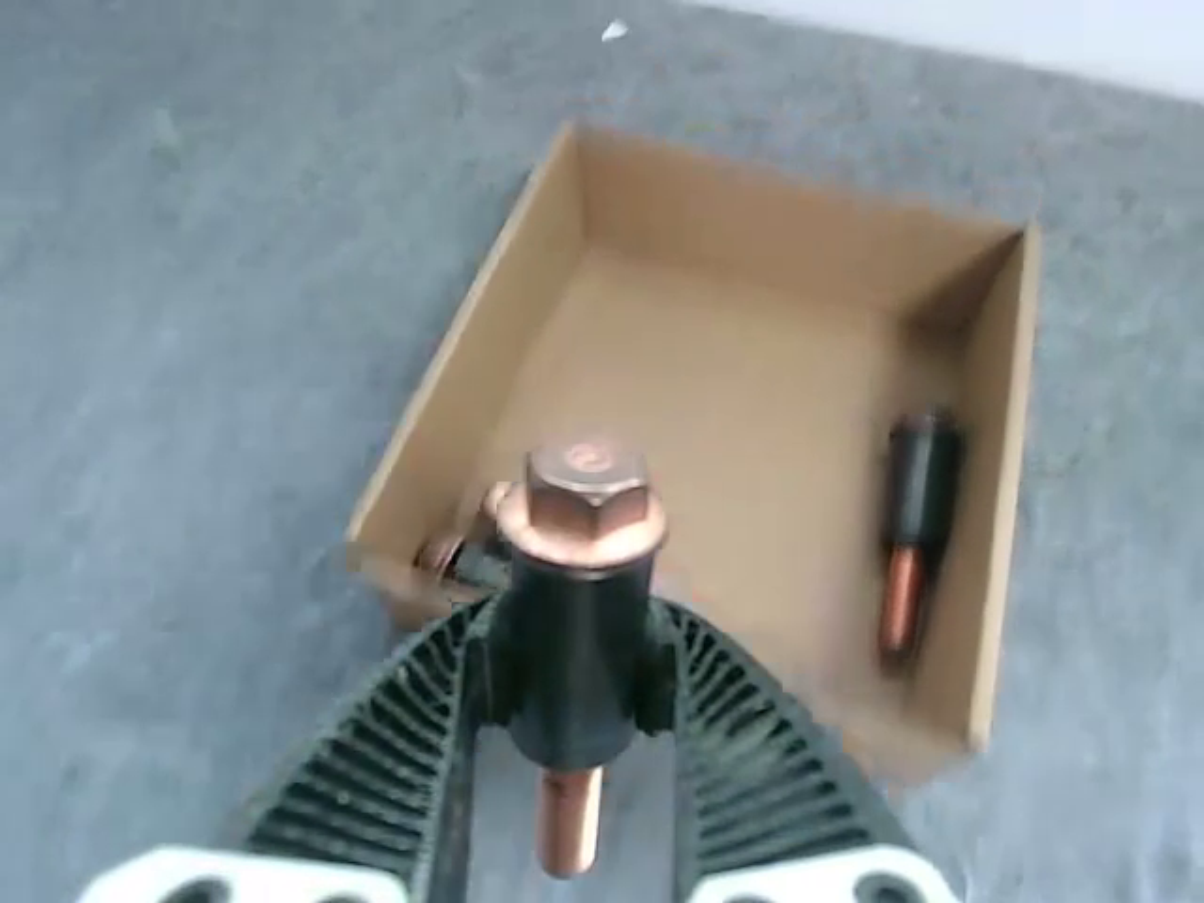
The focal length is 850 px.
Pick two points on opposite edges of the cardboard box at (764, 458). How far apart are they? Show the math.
Real size ≈ 15.1 cm
Opposite edges: (424, 381), (1013, 515)
Apparent size = √((1013 - 424)² + (515 - 381)²) = 604 px
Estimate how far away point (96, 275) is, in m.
0.317
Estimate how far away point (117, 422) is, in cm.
28.4
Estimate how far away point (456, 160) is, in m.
0.345
